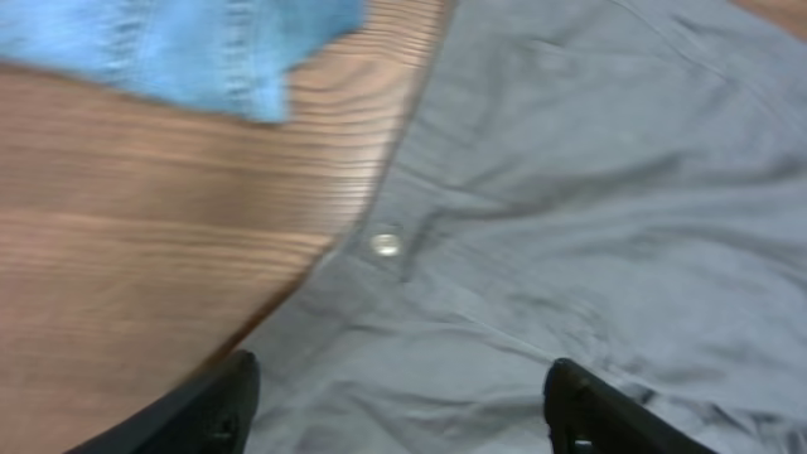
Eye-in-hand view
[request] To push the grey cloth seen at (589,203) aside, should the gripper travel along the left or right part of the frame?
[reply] right
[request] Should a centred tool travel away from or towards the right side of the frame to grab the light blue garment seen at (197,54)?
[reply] away from
